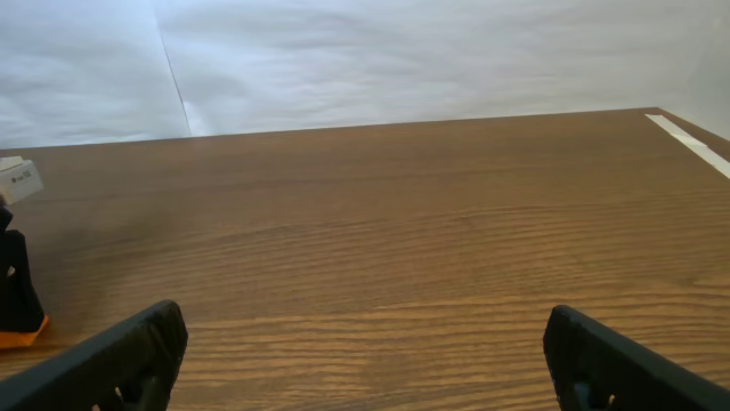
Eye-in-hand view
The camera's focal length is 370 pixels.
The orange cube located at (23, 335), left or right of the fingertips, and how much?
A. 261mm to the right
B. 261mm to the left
B
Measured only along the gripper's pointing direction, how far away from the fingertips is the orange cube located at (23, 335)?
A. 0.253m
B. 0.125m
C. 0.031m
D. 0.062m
B
